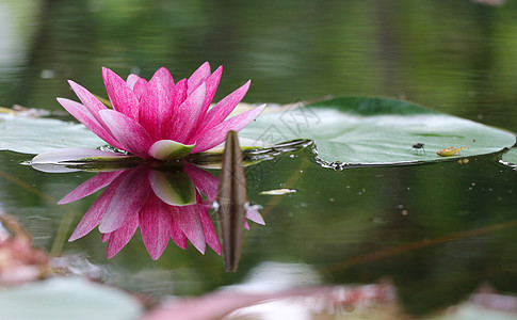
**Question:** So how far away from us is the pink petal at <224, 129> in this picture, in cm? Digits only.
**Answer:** 51.4

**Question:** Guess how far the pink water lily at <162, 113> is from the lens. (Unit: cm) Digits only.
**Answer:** 50.5

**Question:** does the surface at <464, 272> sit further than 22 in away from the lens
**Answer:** no

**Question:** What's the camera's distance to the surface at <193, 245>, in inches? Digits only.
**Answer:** 16.3

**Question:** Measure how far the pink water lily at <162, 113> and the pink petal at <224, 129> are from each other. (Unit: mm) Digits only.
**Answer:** 37

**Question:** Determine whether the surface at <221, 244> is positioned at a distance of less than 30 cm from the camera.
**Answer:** no

